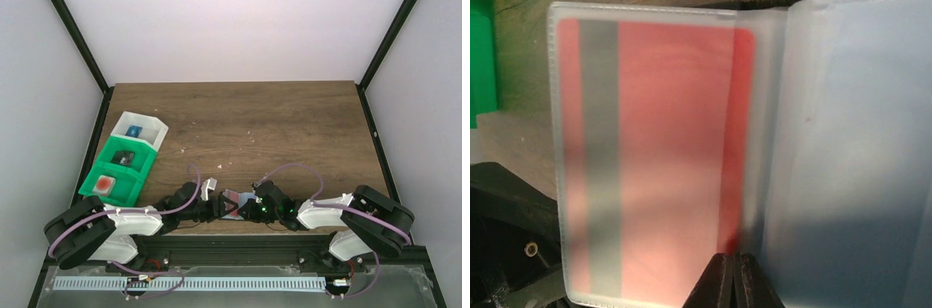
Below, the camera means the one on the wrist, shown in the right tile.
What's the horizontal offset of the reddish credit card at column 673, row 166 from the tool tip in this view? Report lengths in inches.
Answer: left 0.7
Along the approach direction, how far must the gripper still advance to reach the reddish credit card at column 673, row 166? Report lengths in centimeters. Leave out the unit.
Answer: 1.1
